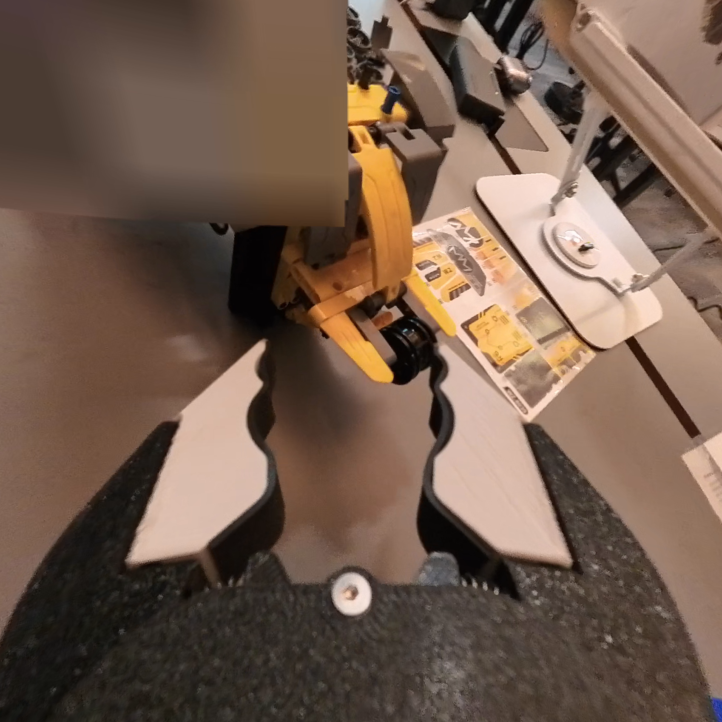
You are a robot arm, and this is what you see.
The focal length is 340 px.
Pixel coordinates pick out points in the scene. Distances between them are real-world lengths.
distance from the spot at (375, 465) to the spot at (166, 500)?
Answer:
~5.9 in
Please tell me the depth of the spot at (375, 465) as seen from the camera.
Answer:
~8.1 in
Find the depth of the spot at (611, 273).
Answer:
~15.5 in
What is the distance between the camera and the spot at (166, 500)?
Answer:
~2.7 in
